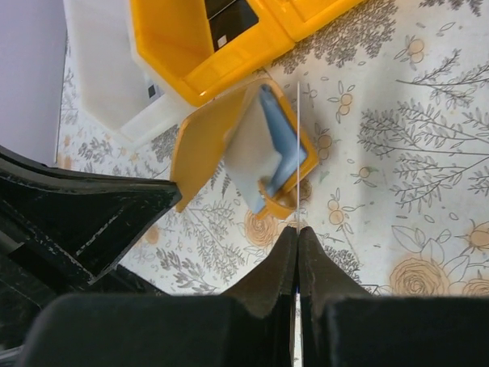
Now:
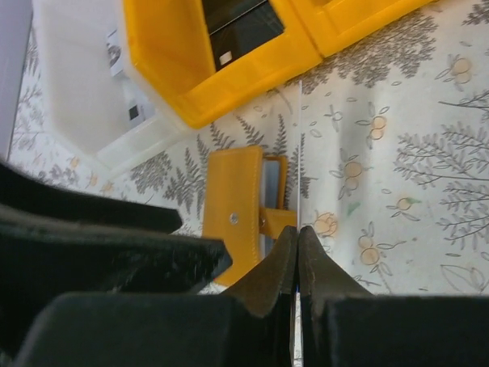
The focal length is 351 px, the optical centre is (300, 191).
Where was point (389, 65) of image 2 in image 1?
[357, 46]
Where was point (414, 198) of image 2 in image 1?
[372, 167]
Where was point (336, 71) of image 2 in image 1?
[313, 52]
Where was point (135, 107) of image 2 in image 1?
[152, 86]
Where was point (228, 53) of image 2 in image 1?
[224, 37]
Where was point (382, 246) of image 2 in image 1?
[346, 209]
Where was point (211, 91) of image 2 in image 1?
[205, 74]
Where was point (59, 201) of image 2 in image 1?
moved
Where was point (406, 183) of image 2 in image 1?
[366, 154]
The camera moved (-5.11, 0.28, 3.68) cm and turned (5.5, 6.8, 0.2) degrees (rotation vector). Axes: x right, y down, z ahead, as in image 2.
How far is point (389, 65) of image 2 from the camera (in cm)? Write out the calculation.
Match in image 1: (357, 46)
Lens distortion: small
Without the rotation = (357, 46) rotated by (-5.5, -6.8, -0.2) degrees = (313, 85)
Disparity in x = 313 - 389 = -76 px
Pixels from centre = 313 - 300 = 13 px
Depth = (focal length * move right - pixels from centre * move ahead) / disparity = (351 * (-5.11) - 13 * 3.68) / (-76) = (-1793.61 - 47.84) / (-76) = -1841.45 / (-76) = 24.2 cm
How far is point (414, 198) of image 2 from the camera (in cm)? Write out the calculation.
Match in image 1: (372, 167)
Lens distortion: small
Without the rotation = (372, 167) rotated by (-5.5, -6.8, -0.2) degrees = (329, 201)
Disparity in x = 329 - 414 = -85 px
Pixels from centre = 329 - 300 = 29 px
Depth = (focal length * move right - pixels from centre * move ahead) / disparity = (351 * (-5.11) - 29 * 3.68) / (-85) = (-1793.61 - 106.72) / (-85) = -1900.33 / (-85) = 22.4 cm
